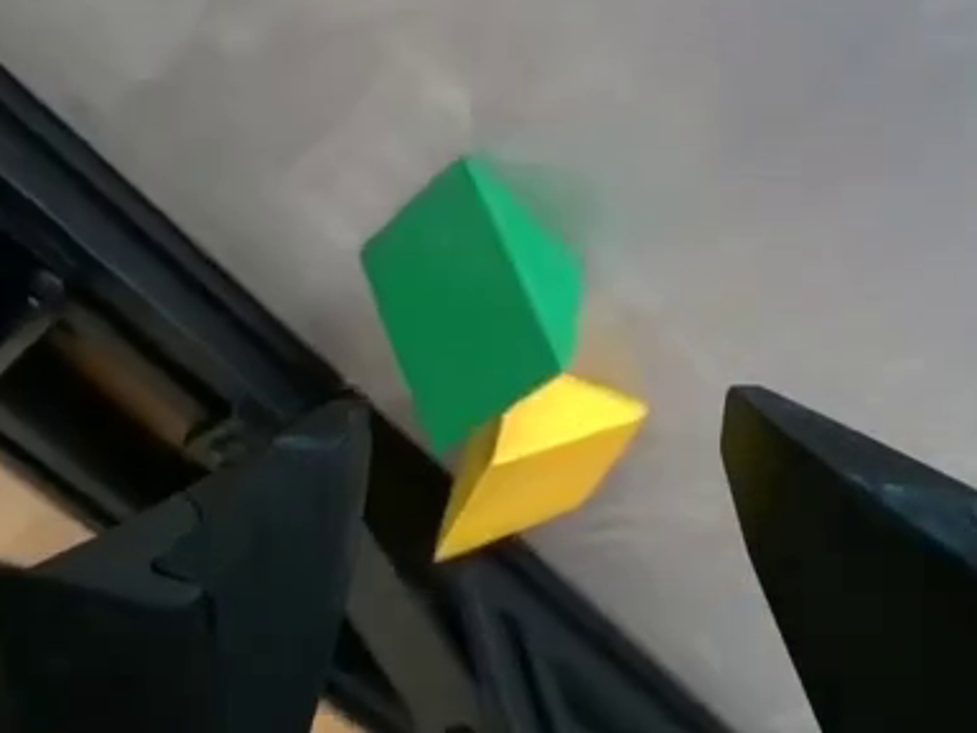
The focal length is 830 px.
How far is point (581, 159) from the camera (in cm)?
13.6
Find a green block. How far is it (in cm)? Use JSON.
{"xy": [474, 299], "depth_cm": 13.7}
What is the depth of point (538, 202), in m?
0.14
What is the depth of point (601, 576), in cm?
19.4
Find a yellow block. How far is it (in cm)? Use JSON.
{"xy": [538, 459], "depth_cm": 14.7}
